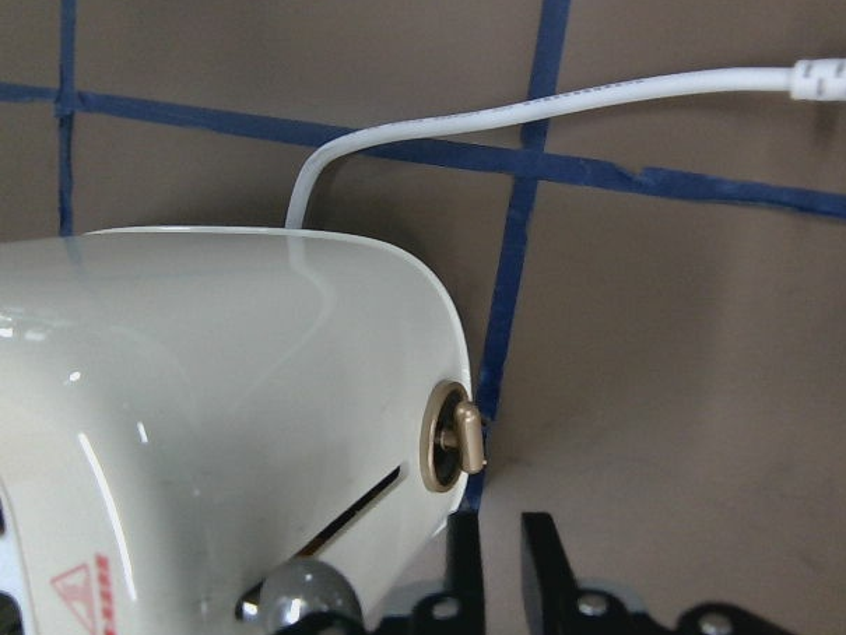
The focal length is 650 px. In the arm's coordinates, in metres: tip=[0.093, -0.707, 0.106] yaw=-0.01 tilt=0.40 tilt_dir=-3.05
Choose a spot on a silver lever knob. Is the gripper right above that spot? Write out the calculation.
Silver lever knob: at (302, 586)
Where the gripper would land: (585, 432)
Gap right in the picture ≈ -0.028 m
Gap up in the picture ≈ 0.010 m (measured in the arm's xy plane; from this camera angle, the point appears below the landing spot)
Picture right, in the arm's axes = (cos(yaw), sin(yaw)) = (cos(-0.01), sin(-0.01)) = (1.000, -0.010)
Picture up, in the arm's axes = (-sin(yaw), cos(yaw)) = (0.010, 1.000)
Move = gap right * picture right + gap up * picture up = -0.028 * (1.000, -0.010) + 0.010 * (0.010, 1.000) = (-0.028, 0.010) m
Goal = tip + move = (0.093, -0.707) + (-0.028, 0.010) = (0.065, -0.697) m
Length of the move = sqrt((-0.028)^2 + 0.010^2) = 0.030 m
Lined up (within 0.02 m)? 0.030 >= 0.02, so no
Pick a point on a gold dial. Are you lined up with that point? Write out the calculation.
Gold dial: at (456, 453)
Where the gripper would land: (585, 432)
Gap right in the picture ≈ -0.036 m
Gap up in the picture ≈ 0.003 m
Picture right, in the arm's axes = (cos(yaw), sin(yaw)) = (cos(-0.01), sin(-0.01)) = (1.000, -0.010)
Picture up, in the arm's axes = (-sin(yaw), cos(yaw)) = (0.010, 1.000)
Move = gap right * picture right + gap up * picture up = -0.036 * (1.000, -0.010) + 0.003 * (0.010, 1.000) = (-0.036, 0.003) m
Goal = tip + move = (0.093, -0.707) + (-0.036, 0.003) = (0.057, -0.704) m
Length of the move = sqrt((-0.036)^2 + 0.003^2) = 0.036 m
Lined up (within 0.02 m)? 0.036 >= 0.02, so no
